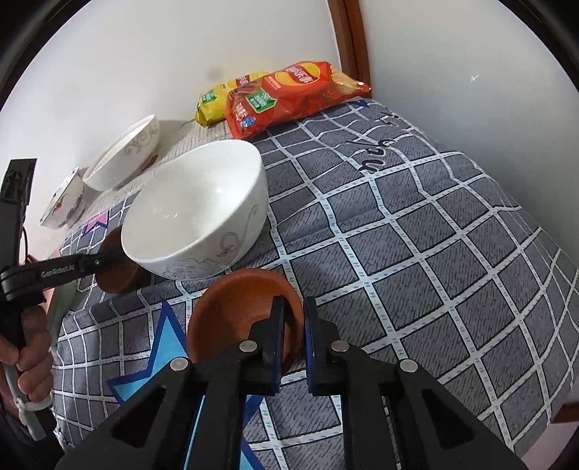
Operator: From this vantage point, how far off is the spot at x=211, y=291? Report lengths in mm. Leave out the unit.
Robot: 125
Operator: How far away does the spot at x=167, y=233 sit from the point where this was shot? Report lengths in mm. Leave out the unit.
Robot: 168
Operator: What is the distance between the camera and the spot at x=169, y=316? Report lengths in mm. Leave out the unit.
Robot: 153
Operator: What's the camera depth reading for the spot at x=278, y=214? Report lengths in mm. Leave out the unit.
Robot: 186
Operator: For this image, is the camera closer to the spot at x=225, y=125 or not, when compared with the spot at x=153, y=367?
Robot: no
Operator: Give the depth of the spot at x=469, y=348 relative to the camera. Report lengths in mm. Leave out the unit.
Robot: 93
